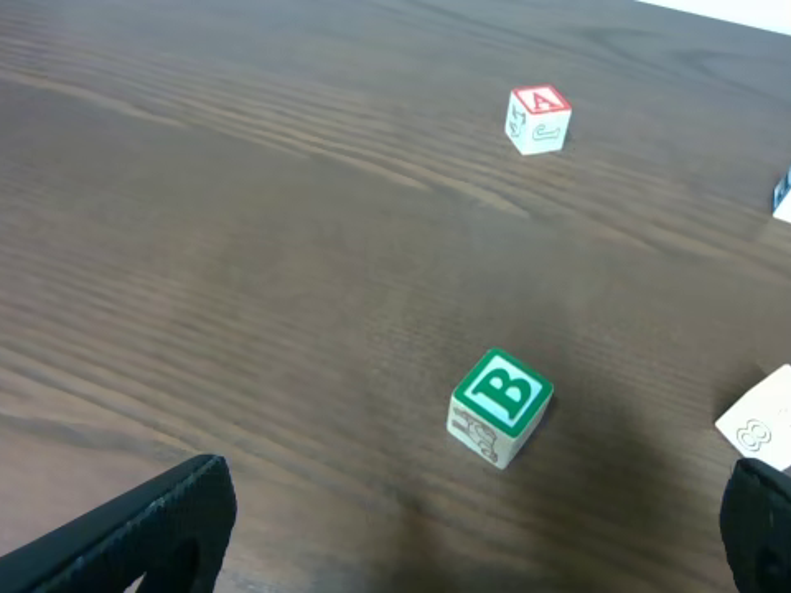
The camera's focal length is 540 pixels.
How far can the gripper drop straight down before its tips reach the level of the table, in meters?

0.115 m

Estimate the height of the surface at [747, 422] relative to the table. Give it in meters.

0.016 m

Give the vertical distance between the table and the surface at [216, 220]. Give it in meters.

0.000 m

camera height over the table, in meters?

0.211 m

